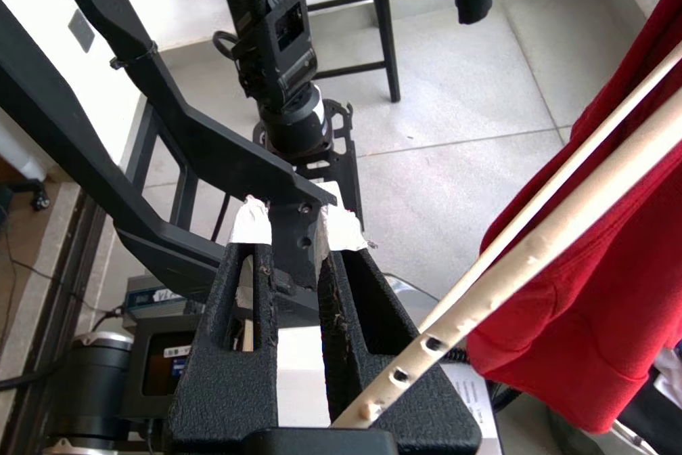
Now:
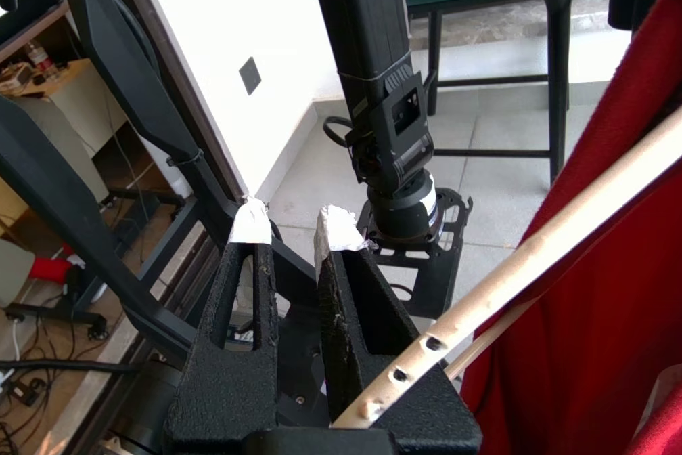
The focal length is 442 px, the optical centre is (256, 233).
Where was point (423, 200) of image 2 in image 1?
[314, 110]
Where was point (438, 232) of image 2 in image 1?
[332, 139]
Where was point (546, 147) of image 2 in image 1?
[380, 58]
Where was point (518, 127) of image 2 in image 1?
[351, 47]
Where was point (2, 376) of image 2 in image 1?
out of view
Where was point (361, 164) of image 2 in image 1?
[248, 80]
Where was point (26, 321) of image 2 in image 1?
out of view
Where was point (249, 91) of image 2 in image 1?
[86, 49]
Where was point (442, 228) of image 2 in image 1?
[333, 135]
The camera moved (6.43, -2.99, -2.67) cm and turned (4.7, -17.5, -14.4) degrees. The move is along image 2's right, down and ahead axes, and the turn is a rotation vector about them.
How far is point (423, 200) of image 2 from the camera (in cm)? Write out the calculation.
In image 1: (314, 110)
Lens distortion: small
With the camera's turn undone = (314, 110) rotated by (-4.7, 17.5, 14.4) degrees = (486, 175)
Parallax in x = 486 - 423 = 63 px
Pixels from centre = 486 - 256 = 230 px
Depth = (focal length * move right - pixels from centre * move ahead) / parallax = (442 * 6.43 - 230 * (-2.67)) / 63 = (2842.06 - (-614.1)) / 63 = 3456.16 / 63 = 54.9 cm
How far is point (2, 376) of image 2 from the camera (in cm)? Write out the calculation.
In image 1: out of view, so can't triangulate
Depth by eye: about 126.6 cm
